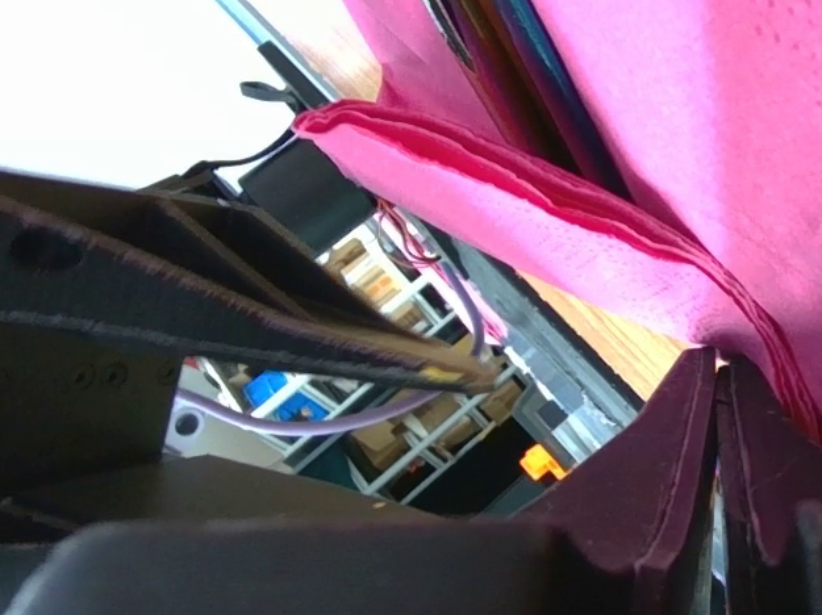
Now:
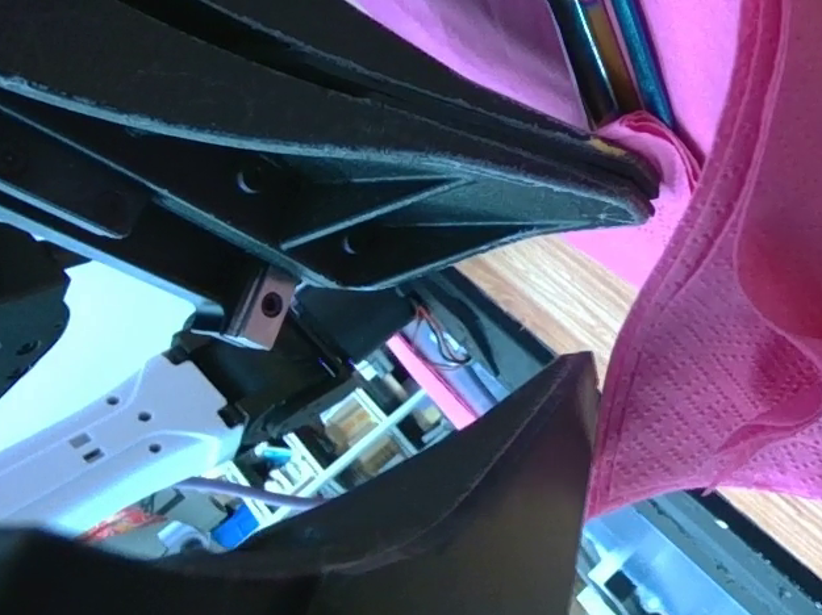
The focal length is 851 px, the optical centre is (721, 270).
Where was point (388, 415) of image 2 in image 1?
[410, 283]
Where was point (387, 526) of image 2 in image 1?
on the gripper
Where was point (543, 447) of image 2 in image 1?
on the gripper
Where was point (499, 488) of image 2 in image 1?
on the gripper
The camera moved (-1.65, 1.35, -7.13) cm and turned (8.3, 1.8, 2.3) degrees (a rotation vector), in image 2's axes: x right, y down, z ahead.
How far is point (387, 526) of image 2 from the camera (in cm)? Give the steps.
Match in image 1: it moves with the camera, so can't triangulate
Estimated depth ≈ 7.4 cm
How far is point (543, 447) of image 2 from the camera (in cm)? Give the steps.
Match in image 1: it moves with the camera, so can't triangulate
Estimated depth ≈ 10.6 cm
